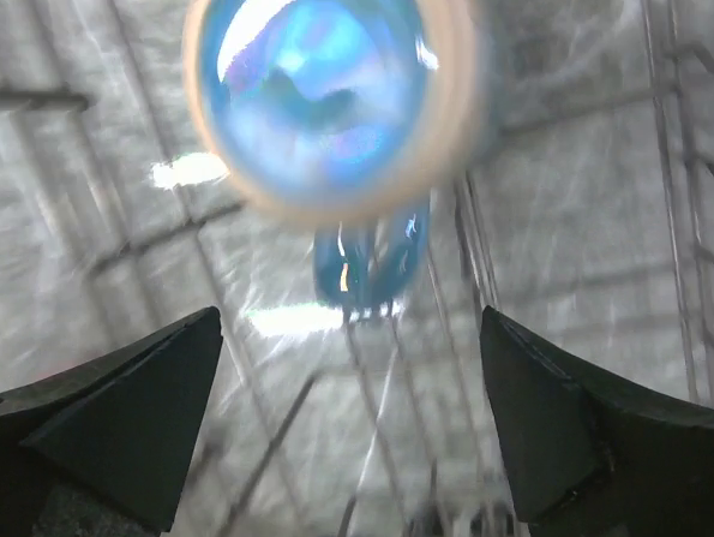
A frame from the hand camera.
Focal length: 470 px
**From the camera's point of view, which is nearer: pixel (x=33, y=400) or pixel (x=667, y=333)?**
pixel (x=33, y=400)

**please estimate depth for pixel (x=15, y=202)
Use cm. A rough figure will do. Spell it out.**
thirty-three centimetres

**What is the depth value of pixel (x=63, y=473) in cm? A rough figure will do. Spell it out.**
eight centimetres

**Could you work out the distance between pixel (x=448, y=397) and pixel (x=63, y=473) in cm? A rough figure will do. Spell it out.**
twenty-six centimetres

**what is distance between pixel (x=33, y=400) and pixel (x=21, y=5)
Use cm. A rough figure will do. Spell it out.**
thirty-two centimetres

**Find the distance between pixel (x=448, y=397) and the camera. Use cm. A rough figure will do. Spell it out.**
thirty-one centimetres

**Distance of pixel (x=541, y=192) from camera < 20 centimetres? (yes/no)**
no

